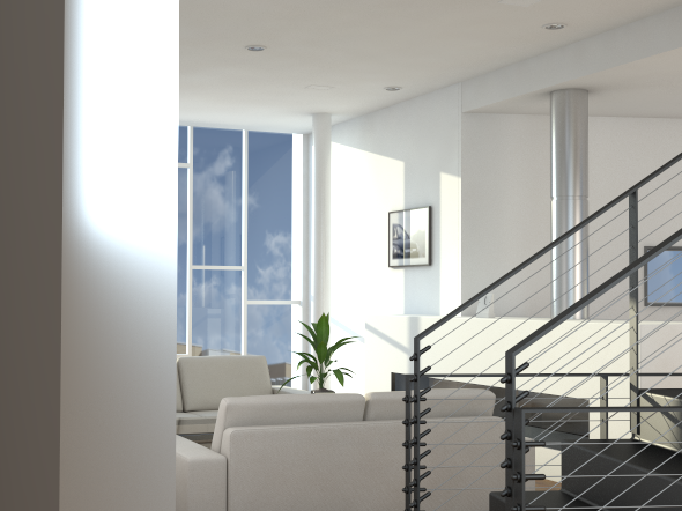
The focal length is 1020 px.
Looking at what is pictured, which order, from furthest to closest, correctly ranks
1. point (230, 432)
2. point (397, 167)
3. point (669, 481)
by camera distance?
point (397, 167) → point (230, 432) → point (669, 481)

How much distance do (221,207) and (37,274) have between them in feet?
24.7

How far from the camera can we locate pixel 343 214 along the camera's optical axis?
27.6 ft

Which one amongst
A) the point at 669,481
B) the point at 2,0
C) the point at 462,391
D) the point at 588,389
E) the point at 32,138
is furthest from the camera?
the point at 588,389

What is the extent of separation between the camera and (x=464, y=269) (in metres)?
6.87

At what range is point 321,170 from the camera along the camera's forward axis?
801cm

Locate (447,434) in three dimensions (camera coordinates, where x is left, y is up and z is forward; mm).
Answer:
(-452, -759, 4385)

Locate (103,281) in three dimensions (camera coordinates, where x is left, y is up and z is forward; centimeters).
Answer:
(27, -3, 114)

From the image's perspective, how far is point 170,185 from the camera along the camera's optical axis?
1181 millimetres

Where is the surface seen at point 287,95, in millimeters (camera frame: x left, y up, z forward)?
(385, 1142, 7315)

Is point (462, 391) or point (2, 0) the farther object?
point (462, 391)

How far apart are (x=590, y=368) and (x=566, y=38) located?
185 cm

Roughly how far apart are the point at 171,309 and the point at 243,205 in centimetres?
769

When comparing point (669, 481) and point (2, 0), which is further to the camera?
point (669, 481)

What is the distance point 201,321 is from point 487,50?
12.2ft

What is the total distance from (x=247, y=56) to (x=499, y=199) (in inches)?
78.2

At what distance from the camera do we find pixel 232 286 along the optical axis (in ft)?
28.7

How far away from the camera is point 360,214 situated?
8.16 meters

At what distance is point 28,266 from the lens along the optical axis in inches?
52.1

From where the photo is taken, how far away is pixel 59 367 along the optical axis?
112 centimetres

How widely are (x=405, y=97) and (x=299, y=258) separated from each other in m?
2.14

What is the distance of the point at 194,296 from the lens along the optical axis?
8.60 m

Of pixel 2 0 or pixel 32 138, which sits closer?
pixel 32 138
